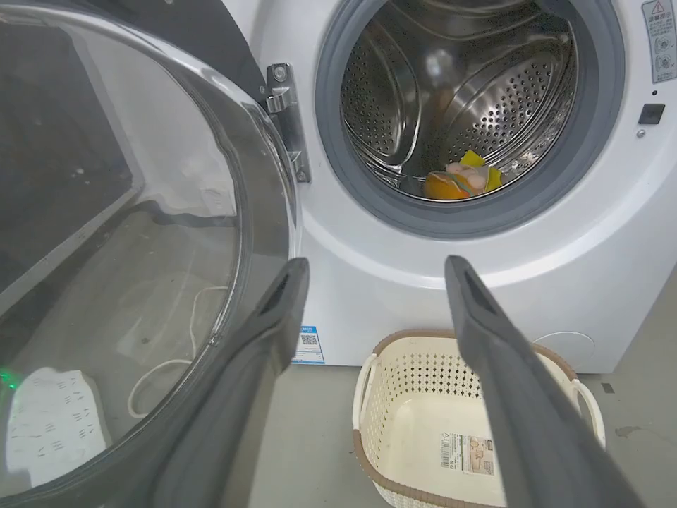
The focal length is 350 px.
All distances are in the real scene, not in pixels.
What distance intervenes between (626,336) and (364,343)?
0.436 meters

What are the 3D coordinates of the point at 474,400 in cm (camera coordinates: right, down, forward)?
(24.0, 26.2, 58.8)

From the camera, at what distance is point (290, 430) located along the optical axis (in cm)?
62.0

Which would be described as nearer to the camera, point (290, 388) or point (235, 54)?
point (235, 54)

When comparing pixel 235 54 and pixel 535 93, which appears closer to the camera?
pixel 235 54

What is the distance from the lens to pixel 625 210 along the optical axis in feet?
1.261

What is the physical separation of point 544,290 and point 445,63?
49.0 centimetres

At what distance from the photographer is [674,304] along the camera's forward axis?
0.680 m

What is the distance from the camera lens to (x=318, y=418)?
628 mm

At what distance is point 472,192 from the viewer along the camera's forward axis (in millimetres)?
612

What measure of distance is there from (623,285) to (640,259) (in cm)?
4.7

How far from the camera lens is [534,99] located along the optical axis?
61.0 centimetres

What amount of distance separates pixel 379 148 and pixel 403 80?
15.5 cm

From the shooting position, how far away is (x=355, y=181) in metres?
0.449

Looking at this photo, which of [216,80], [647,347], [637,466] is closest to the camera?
[216,80]

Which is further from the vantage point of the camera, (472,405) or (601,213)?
(472,405)

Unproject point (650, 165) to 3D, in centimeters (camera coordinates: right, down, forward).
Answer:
(37.1, -10.6, 35.5)

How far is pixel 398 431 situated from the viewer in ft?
1.894

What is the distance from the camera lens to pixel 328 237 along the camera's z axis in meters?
0.506

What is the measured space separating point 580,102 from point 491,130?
34.9 cm

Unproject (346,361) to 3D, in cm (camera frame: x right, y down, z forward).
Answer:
(1.6, 20.4, 65.7)

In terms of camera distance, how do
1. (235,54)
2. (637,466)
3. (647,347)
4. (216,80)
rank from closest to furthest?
(216,80) → (235,54) → (637,466) → (647,347)

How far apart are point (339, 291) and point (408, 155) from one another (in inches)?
16.47
